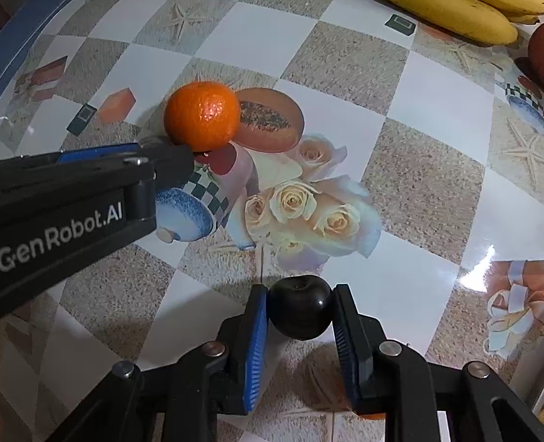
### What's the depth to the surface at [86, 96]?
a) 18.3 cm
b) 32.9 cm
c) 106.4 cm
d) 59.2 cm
a

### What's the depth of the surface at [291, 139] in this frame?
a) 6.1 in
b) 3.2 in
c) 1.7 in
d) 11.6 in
a

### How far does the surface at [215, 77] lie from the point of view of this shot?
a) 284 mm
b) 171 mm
b

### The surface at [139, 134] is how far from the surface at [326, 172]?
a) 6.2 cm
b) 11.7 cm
b

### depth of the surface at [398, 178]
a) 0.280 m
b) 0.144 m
b

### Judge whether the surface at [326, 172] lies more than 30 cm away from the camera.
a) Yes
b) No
b

